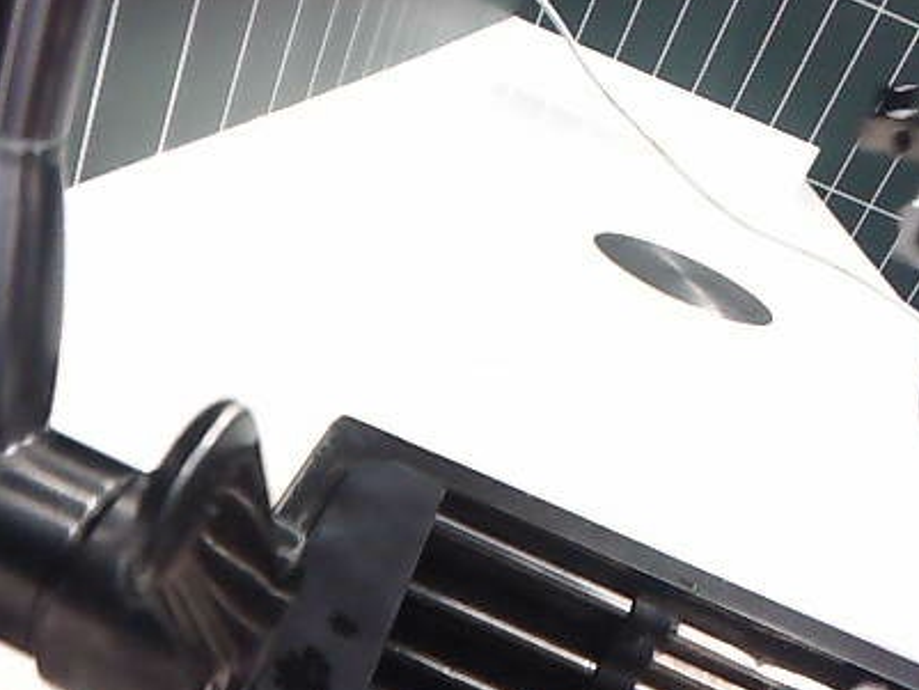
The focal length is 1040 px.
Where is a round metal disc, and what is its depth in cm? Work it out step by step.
Pixel: (661, 269)
Edges: (599, 236), (769, 321)
Size in pixels = √((769 − 599)² + (321 − 236)²) = 190 px
Actual size ≈ 16.3 cm
Distance = focal length × actual size / size in pixels = 1040 × 16.3 / 190 = 89.2 cm
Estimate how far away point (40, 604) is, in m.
0.17
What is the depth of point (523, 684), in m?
0.42
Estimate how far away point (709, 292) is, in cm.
87.5
